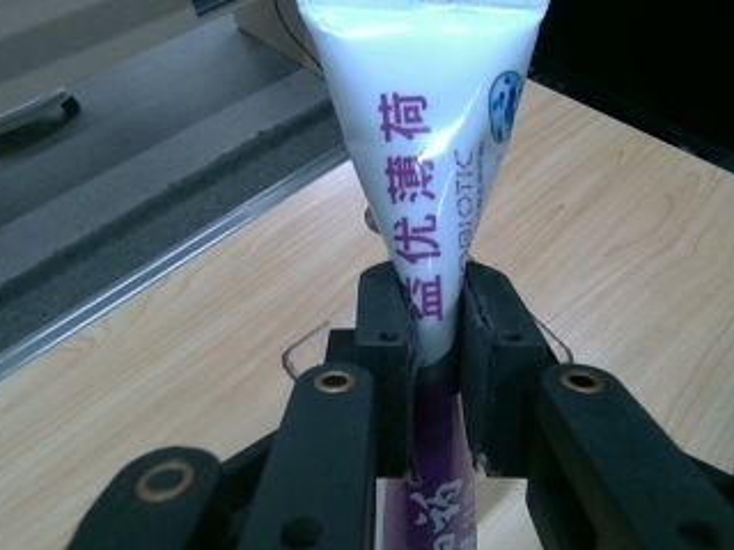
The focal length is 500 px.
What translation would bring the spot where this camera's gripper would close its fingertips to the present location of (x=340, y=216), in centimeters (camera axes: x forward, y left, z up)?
(32.7, 3.5, 5.9)

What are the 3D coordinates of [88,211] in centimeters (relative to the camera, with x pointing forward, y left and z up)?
(136.3, 75.5, 17.1)

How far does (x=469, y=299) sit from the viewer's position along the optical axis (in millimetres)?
91

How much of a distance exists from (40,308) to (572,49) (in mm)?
1539

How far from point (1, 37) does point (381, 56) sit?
1.305 m

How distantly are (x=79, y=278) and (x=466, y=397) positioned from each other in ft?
4.420

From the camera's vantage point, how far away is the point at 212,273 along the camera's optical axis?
0.413 m

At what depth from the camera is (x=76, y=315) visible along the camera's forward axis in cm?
115.6

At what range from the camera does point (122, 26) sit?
3.826ft

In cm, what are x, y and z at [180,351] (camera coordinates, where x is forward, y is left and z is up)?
(37.1, 13.8, -5.7)

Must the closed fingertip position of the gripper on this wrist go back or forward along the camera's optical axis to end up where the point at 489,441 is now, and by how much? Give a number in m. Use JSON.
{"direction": "back", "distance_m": 0.032}

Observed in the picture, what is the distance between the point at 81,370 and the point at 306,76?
1.510 meters

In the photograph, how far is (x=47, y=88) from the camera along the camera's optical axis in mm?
1143

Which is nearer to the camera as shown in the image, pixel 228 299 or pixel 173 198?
pixel 228 299

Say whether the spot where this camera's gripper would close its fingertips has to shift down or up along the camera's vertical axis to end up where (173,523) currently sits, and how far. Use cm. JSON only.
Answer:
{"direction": "down", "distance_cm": 1.8}

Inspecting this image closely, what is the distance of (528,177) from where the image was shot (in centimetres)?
45.2

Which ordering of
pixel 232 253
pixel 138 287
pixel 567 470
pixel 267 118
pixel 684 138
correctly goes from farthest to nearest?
pixel 267 118
pixel 684 138
pixel 138 287
pixel 232 253
pixel 567 470

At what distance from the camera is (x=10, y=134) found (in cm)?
160.9

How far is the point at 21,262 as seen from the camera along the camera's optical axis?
4.173ft

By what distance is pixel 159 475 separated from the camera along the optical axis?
0.059 m

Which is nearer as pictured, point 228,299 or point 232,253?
point 228,299

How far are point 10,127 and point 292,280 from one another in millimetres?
1577

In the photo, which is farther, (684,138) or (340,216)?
(684,138)

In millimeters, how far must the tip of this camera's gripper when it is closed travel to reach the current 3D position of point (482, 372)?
34

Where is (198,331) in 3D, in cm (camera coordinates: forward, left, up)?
(38.0, 12.7, -4.3)

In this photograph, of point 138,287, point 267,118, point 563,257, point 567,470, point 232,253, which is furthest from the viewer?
point 267,118

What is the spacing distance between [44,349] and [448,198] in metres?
1.254
